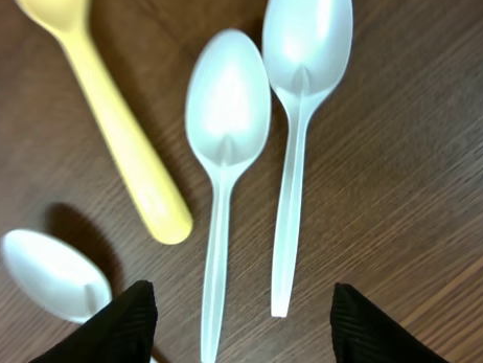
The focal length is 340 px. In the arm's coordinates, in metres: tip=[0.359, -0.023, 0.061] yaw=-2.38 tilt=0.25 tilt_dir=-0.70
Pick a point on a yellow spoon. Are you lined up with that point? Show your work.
Yellow spoon: at (53, 5)
Spot straight below the gripper: (247, 217)
Error right in the picture ≈ -0.084 m
Error up in the picture ≈ 0.095 m
Picture right, in the arm's axes = (cos(yaw), sin(yaw)) = (cos(-2.38), sin(-2.38)) = (-0.724, -0.690)
Picture up, in the arm's axes = (-sin(yaw), cos(yaw)) = (0.690, -0.724)
Move = error right × picture right + error up × picture up = -0.084 × (-0.724, -0.690) + 0.095 × (0.690, -0.724) = (0.126, -0.011) m
Target = tip + move = (0.359, -0.023) + (0.126, -0.011) = (0.485, -0.034) m
Length of the move = √(0.126² + (-0.011)²) = 0.126 m
Lined up (within 0.02 m)? 0.126 ≥ 0.02, so no
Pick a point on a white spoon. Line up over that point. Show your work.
White spoon: at (306, 33)
Spot straight below the gripper: (247, 217)
Error right in the picture ≈ 0.025 m
Error up in the picture ≈ 0.084 m
Picture right, in the arm's axes = (cos(yaw), sin(yaw)) = (cos(-2.38), sin(-2.38)) = (-0.724, -0.690)
Picture up, in the arm's axes = (-sin(yaw), cos(yaw)) = (0.690, -0.724)
Move = error right × picture right + error up × picture up = 0.025 × (-0.724, -0.690) + 0.084 × (0.690, -0.724) = (0.040, -0.078) m
Target = tip + move = (0.359, -0.023) + (0.040, -0.078) = (0.399, -0.101) m
Length of the move = √(0.040² + (-0.078)²) = 0.088 m
Lined up before the move (within 0.02 m)? 0.088 ≥ 0.02, so no
